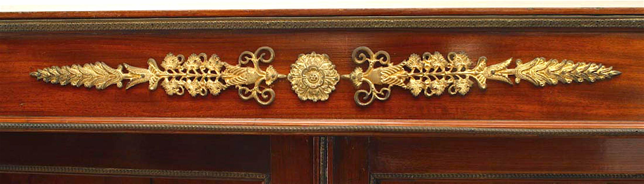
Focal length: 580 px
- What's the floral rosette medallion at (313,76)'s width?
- ~5.7 centimeters
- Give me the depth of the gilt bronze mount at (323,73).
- ~69.7 centimeters
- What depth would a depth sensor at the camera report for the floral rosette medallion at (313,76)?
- ~69.8 centimeters
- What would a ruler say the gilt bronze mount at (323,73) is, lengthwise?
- ~70.7 centimeters
